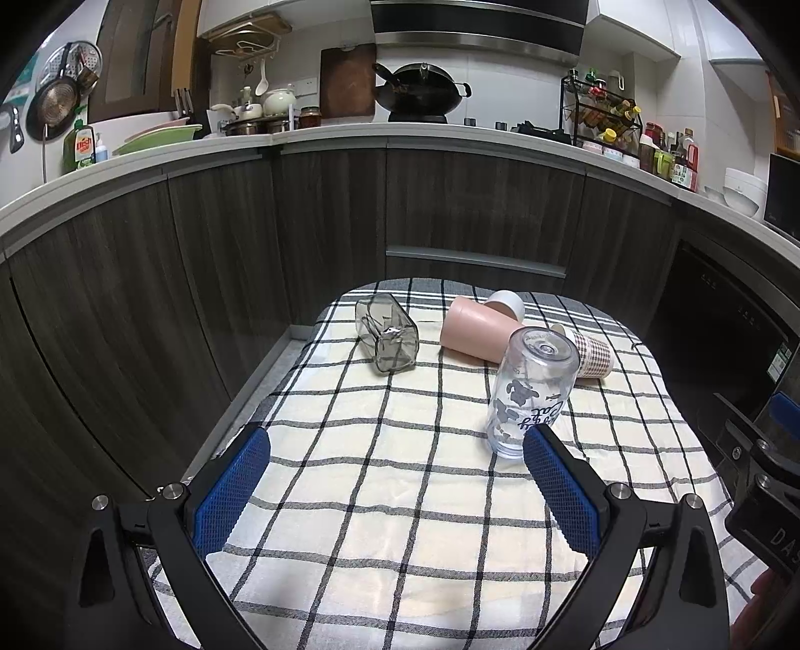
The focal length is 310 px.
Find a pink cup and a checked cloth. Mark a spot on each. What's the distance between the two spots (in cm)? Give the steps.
Pink cup: pixel (476, 330), depth: about 38.3 cm
Checked cloth: pixel (381, 529), depth: about 22.1 cm
Difference in the image plane: about 20.4 cm
Depth difference = 38.3 - 22.1 = 16.2 cm
Distance = sqrt(difference in the image plane^2 + depth difference^2) = sqrt(20.4^2 + 16.2^2) = 26.0 cm
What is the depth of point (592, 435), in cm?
29.8
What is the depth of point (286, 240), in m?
0.988
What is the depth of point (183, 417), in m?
0.616
